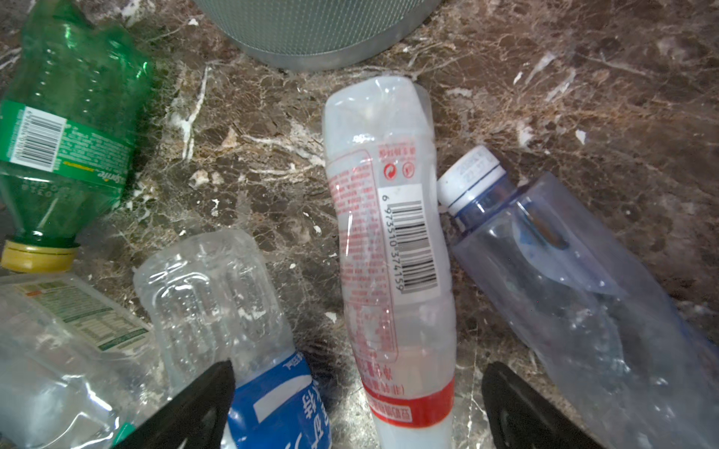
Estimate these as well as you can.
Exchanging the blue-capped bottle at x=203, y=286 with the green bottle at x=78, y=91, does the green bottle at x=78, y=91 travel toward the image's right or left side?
right
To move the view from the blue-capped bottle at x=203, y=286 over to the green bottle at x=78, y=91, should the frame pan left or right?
left
